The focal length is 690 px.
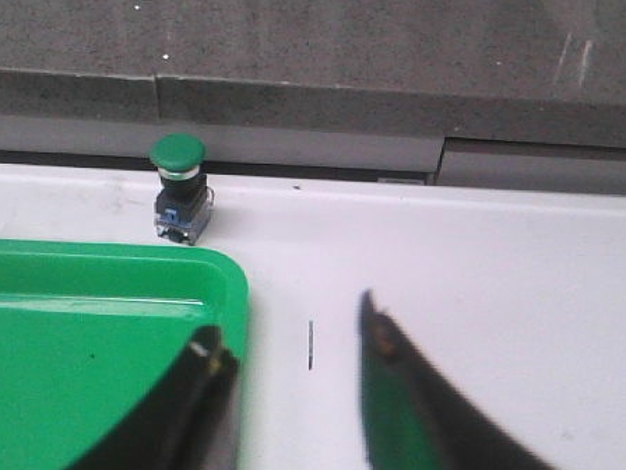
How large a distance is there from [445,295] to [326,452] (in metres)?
0.147

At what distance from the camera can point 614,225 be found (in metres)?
0.554

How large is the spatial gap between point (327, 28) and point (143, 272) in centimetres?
25.8

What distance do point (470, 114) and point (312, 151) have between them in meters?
0.128

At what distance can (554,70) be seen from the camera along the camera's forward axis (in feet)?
1.765

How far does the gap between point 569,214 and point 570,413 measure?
7.26 inches

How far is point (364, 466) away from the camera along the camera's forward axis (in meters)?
0.396

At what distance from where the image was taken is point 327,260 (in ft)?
1.654

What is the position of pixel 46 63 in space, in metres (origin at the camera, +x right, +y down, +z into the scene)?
(-0.198, -0.127, 0.498)

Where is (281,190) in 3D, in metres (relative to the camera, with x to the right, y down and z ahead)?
(-0.026, -0.036, 0.556)

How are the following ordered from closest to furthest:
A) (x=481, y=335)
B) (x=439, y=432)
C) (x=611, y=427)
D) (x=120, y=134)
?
1. (x=439, y=432)
2. (x=611, y=427)
3. (x=481, y=335)
4. (x=120, y=134)

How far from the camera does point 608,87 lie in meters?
0.526

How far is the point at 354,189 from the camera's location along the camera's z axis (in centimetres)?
56.3

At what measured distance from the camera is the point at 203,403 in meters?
0.088

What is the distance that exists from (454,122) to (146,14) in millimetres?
269

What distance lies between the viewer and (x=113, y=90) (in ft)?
1.646

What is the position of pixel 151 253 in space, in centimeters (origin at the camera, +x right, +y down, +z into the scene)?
(-10.7, 1.3, 45.5)

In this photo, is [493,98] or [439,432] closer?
[439,432]

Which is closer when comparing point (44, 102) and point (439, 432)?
point (439, 432)

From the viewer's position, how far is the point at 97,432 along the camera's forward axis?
39.3 cm

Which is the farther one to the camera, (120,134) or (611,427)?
(120,134)

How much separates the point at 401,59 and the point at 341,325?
0.216 metres

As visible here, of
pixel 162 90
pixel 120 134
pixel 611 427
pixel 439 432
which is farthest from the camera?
pixel 120 134
